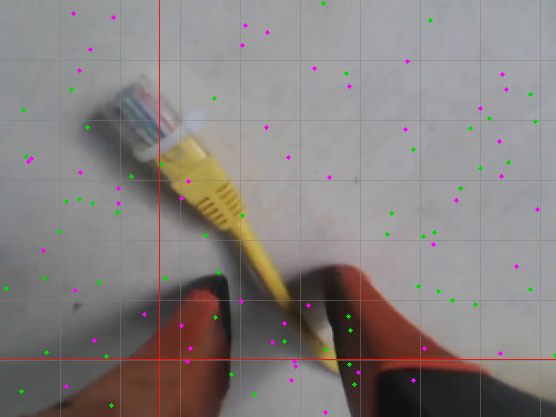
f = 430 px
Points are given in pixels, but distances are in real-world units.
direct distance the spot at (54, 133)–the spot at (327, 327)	100 mm
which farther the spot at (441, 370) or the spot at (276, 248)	The spot at (276, 248)
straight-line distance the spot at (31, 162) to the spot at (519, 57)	133 mm
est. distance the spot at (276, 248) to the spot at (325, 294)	22 mm
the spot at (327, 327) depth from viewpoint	143 mm
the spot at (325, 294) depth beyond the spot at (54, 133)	29 mm
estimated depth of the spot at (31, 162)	107 mm
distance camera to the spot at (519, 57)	121 mm
